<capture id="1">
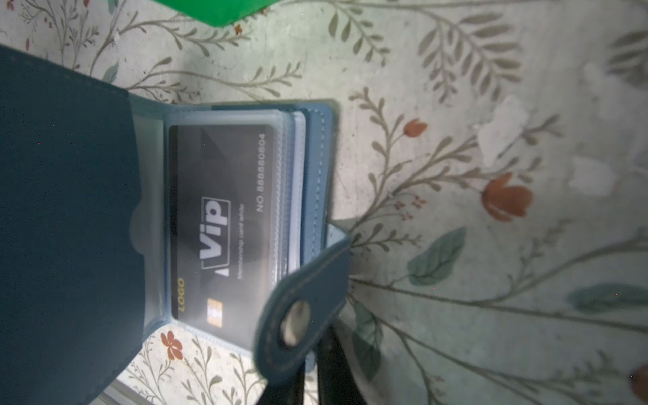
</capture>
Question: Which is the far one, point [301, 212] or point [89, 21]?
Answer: point [89, 21]

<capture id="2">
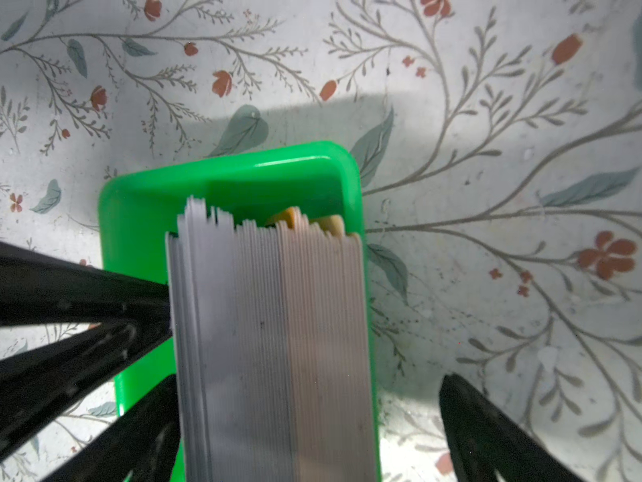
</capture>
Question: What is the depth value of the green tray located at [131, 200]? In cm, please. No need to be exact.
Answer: 10 centimetres

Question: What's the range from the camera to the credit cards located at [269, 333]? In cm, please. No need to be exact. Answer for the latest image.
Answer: 8 centimetres

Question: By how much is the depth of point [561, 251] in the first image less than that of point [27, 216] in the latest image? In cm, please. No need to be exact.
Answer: 10 centimetres

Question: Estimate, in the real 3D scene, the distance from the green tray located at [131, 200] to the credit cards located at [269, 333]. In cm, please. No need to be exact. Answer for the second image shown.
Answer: 7 centimetres

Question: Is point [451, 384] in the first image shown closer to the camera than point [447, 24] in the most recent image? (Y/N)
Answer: Y

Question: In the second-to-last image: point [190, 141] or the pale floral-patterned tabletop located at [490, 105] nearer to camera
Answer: the pale floral-patterned tabletop located at [490, 105]

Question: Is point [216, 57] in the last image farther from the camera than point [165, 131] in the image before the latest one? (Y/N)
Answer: Y

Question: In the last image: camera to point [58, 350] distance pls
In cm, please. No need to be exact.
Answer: 8 centimetres

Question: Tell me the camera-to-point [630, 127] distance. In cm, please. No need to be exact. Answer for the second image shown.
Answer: 9 centimetres

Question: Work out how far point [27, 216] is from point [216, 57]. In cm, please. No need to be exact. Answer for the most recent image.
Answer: 15 centimetres

